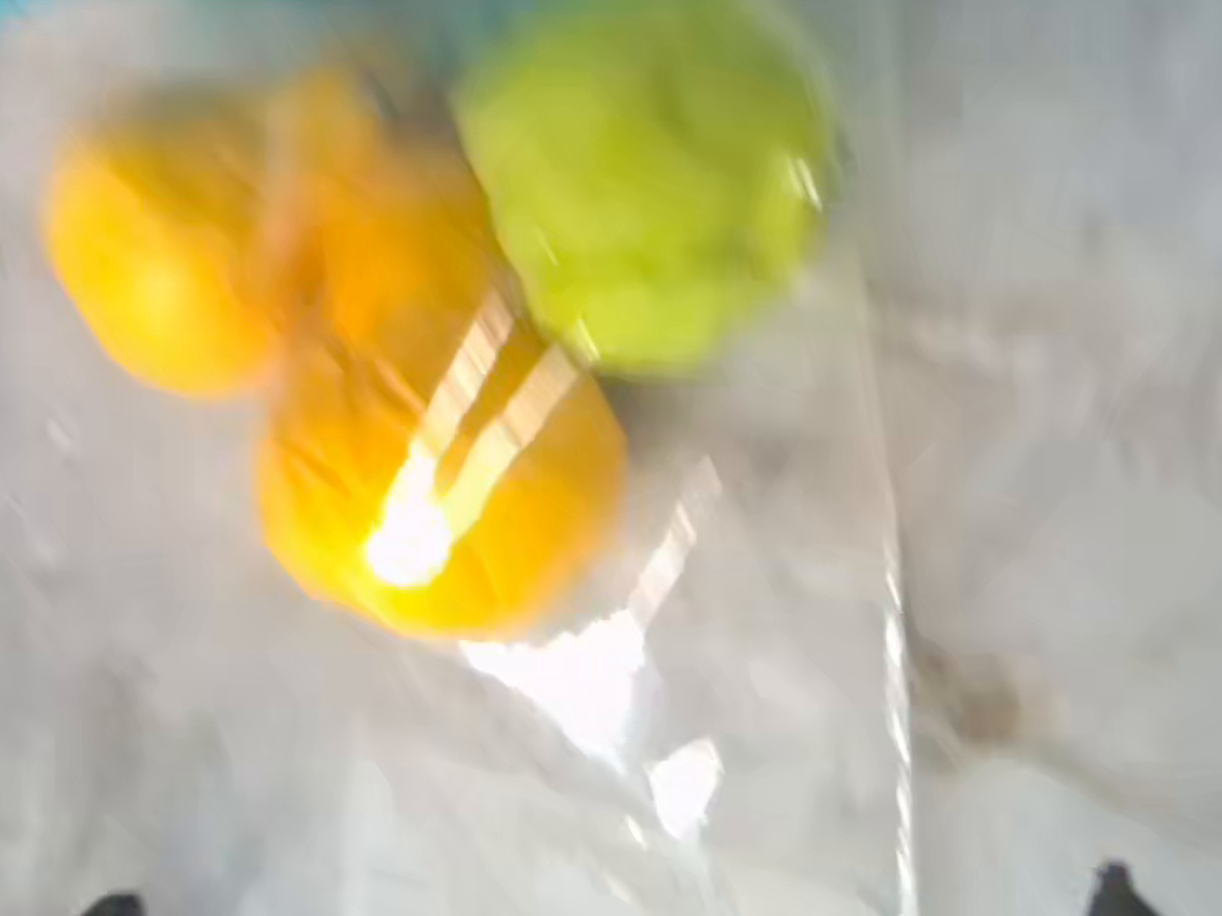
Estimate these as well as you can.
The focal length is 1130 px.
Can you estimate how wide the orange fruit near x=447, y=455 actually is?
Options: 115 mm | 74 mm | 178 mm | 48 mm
74 mm
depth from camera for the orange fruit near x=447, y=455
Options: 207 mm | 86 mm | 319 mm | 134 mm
207 mm
